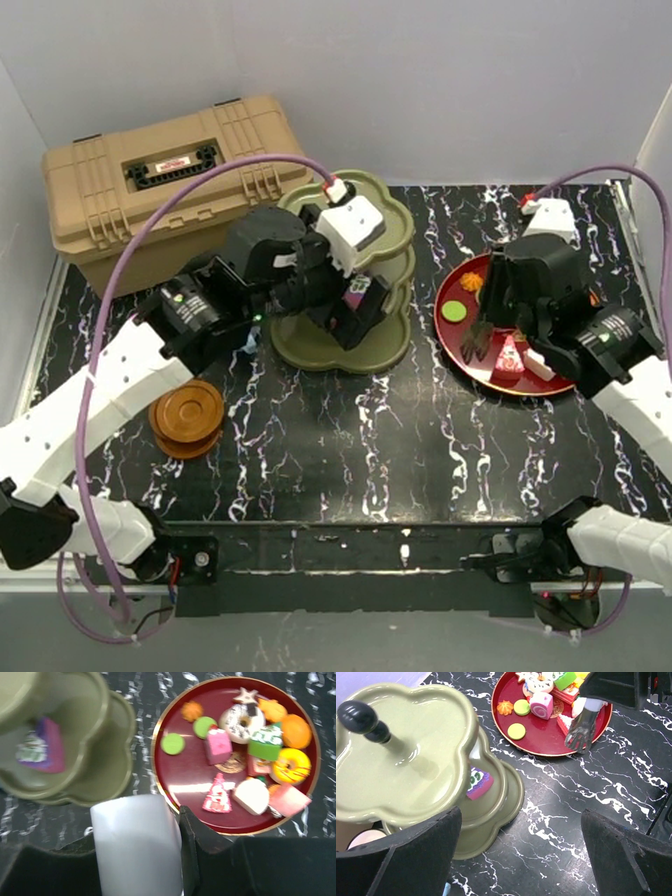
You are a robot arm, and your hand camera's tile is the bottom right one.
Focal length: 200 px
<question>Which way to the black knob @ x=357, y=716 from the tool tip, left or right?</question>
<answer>Left.</answer>
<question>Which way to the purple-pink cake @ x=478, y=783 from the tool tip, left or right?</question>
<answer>Left.</answer>
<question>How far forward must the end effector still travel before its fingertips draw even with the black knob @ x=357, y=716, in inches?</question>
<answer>Approximately 3.0 in.</answer>
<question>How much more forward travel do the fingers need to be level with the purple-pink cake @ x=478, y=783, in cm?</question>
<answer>Approximately 12.1 cm.</answer>
